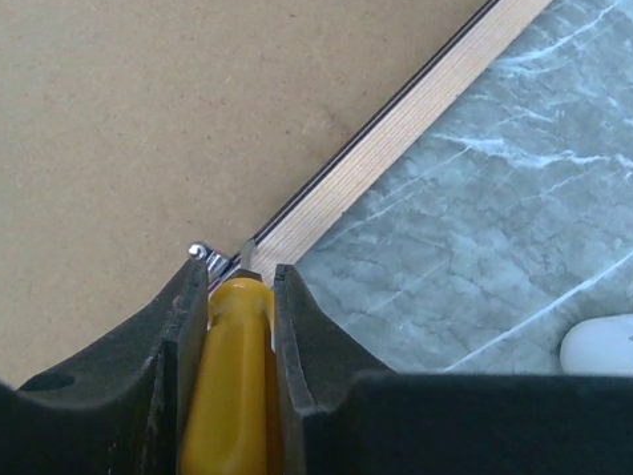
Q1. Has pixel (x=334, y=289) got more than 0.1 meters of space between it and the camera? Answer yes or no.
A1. Yes.

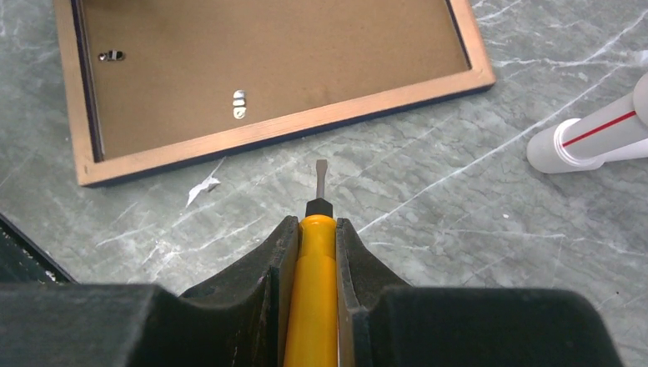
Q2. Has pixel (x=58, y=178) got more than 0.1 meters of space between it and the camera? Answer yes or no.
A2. Yes.

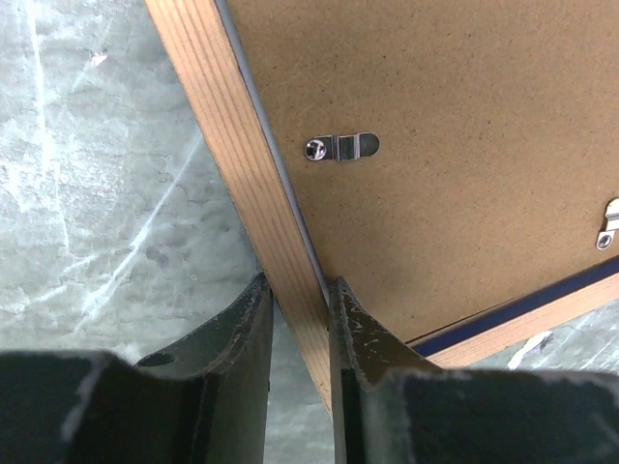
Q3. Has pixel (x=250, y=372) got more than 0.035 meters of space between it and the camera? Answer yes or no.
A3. Yes.

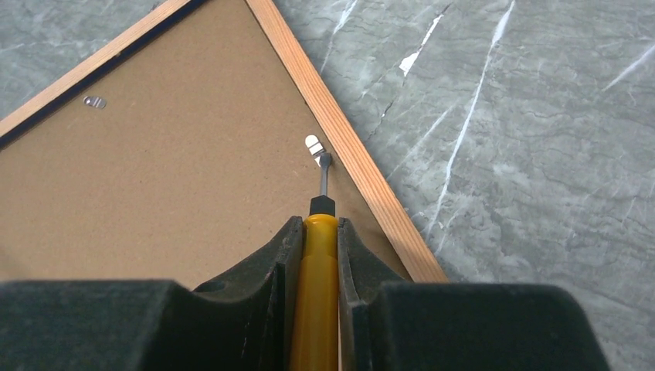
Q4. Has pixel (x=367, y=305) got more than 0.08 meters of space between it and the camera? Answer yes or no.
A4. No.

